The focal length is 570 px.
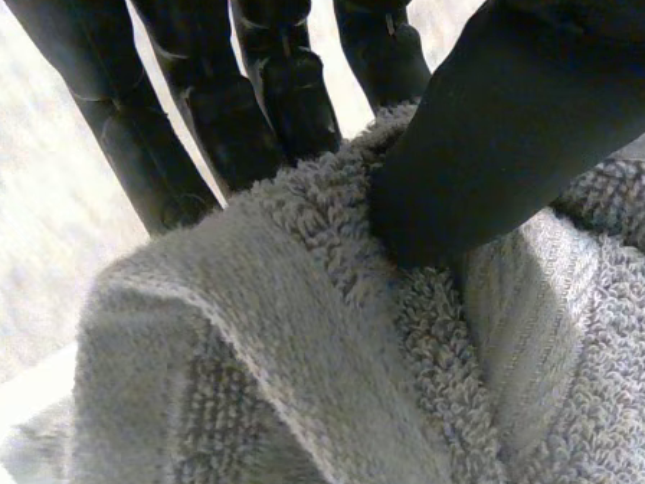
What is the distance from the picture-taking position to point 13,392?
0.609 metres

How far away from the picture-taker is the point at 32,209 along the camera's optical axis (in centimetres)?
60.4

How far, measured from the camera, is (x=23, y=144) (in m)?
0.589

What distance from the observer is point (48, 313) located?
0.629 meters

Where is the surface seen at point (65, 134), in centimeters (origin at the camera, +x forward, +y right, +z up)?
(60.7, -26.7, 11.1)

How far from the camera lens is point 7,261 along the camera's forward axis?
1.971 ft

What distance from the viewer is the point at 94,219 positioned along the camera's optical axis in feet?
2.085

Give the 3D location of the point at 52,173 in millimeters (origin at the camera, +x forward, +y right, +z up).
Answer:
(607, -281, 71)

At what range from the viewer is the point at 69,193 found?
2.030 ft

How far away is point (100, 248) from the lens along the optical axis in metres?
0.645

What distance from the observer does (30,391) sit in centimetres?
60.3
